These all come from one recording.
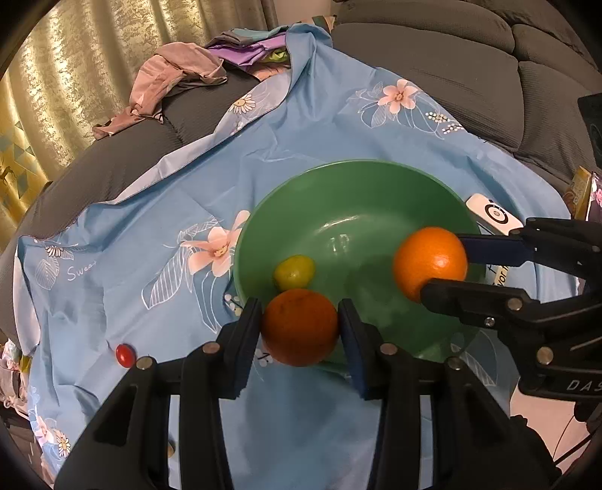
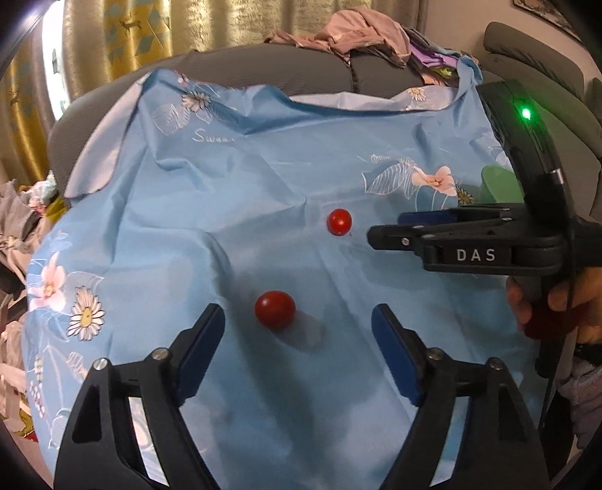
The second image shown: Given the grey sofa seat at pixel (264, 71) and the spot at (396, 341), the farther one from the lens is the grey sofa seat at pixel (264, 71).
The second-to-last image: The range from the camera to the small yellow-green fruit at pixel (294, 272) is twenty-two centimetres.
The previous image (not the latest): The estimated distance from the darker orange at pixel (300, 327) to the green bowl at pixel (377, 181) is nineteen centimetres.
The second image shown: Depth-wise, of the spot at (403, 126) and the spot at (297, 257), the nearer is the spot at (297, 257).
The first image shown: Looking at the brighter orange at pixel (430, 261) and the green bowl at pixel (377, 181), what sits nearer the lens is the brighter orange.
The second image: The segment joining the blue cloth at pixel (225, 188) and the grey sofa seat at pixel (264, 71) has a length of thirty-three centimetres.
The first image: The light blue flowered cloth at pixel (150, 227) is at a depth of thirty-seven centimetres.
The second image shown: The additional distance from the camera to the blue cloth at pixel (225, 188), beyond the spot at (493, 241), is seventeen centimetres.
